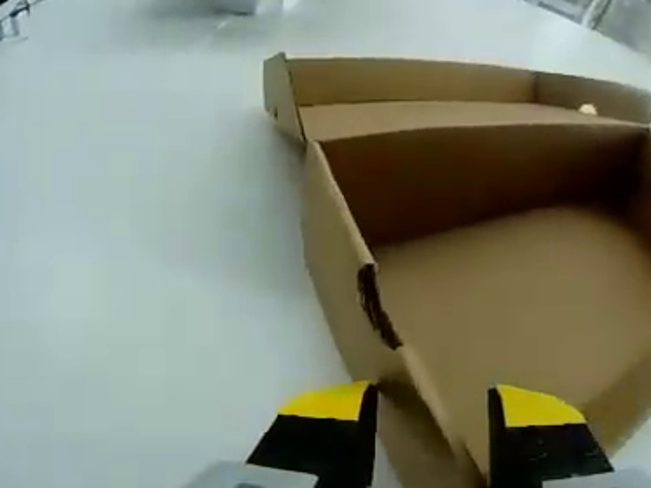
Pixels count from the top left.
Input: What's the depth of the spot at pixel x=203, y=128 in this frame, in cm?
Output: 28.8 cm from the camera.
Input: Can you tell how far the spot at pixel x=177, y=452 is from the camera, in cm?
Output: Close to 15.4 cm.
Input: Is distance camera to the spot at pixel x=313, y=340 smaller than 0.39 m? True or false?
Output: True.
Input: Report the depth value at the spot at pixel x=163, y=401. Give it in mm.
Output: Roughly 168 mm.
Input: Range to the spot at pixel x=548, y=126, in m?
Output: Approximately 0.186 m.
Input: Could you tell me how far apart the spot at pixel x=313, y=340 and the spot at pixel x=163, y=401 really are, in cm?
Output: It comes to 9.1 cm.
